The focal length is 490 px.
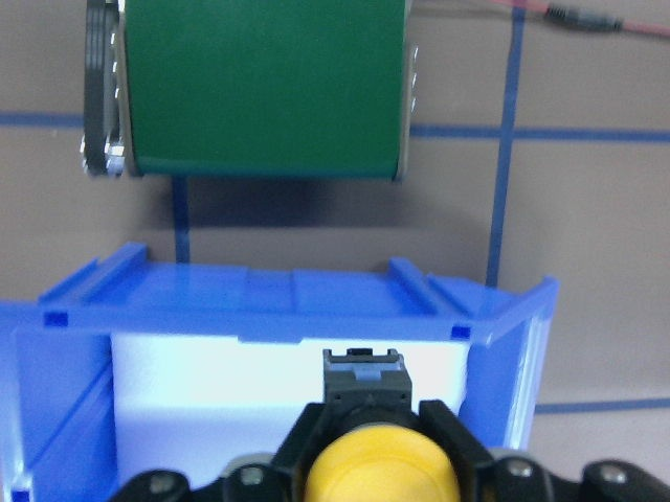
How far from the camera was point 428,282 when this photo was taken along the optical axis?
31.5cm

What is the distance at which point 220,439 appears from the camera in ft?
1.231

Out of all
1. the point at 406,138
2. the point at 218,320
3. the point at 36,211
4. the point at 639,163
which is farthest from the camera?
the point at 639,163

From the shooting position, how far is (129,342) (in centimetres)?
35.2

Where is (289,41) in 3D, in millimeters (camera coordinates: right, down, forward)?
(-26, -114, 264)

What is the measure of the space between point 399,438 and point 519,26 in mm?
326

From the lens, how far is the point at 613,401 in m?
0.431

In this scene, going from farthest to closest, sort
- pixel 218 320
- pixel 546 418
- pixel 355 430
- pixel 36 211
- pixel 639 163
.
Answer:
pixel 546 418 → pixel 639 163 → pixel 36 211 → pixel 218 320 → pixel 355 430

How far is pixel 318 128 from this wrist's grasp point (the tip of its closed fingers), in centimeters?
17.4

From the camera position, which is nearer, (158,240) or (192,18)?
(192,18)

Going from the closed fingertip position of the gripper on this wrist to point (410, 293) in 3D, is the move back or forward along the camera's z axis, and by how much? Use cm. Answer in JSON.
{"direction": "forward", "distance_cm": 14.7}

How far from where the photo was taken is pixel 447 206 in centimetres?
37.1

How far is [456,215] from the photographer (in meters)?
0.374

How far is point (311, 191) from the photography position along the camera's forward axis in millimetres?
356

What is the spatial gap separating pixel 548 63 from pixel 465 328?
228 mm

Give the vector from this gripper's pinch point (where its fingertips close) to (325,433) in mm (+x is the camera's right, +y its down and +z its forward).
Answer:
(-15, -4, -16)

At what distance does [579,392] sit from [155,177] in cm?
39.0

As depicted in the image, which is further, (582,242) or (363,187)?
(582,242)

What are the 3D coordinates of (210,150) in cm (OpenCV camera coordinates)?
(-7.1, -5.7, 27.2)

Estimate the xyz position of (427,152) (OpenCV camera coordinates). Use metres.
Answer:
(0.067, -0.073, 0.360)

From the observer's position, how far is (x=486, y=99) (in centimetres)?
35.6

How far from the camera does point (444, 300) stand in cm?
27.5

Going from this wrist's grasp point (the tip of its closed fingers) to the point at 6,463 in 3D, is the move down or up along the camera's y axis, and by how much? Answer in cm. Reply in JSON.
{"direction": "down", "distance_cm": 4.7}

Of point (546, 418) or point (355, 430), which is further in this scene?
point (546, 418)

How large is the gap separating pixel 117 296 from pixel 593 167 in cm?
34.9

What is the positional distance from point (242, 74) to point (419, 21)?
5.73 inches

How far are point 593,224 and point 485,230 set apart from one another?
90 mm
